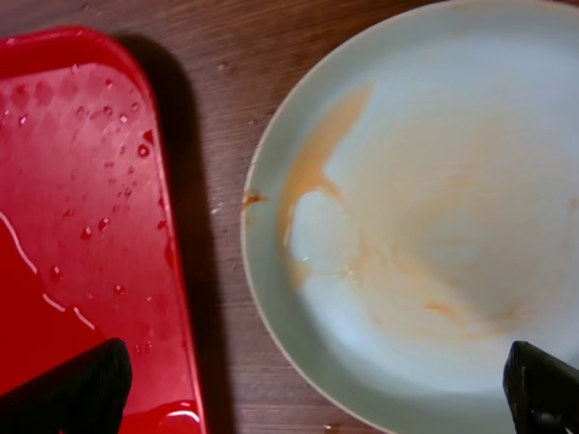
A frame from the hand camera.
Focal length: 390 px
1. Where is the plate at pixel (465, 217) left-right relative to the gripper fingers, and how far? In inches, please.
Right: 2.7 in
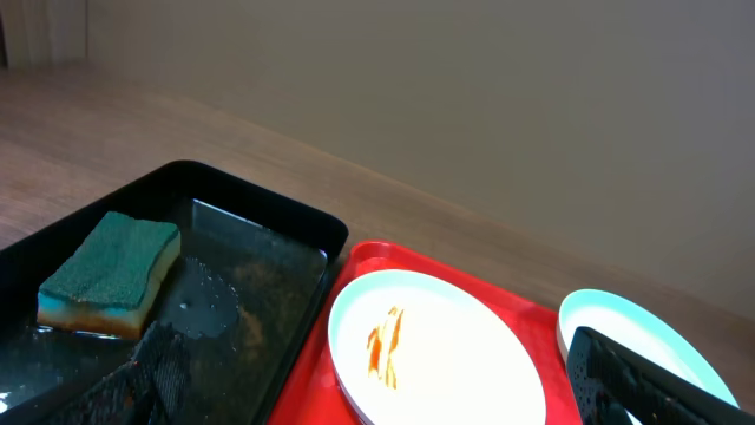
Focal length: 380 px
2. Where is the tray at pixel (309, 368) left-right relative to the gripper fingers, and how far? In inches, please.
Left: 1.9 in
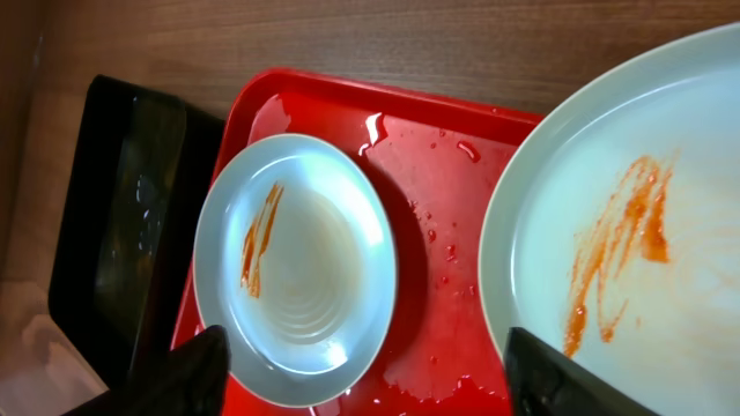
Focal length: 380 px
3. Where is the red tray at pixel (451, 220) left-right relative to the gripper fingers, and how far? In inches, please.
Right: 1.9 in
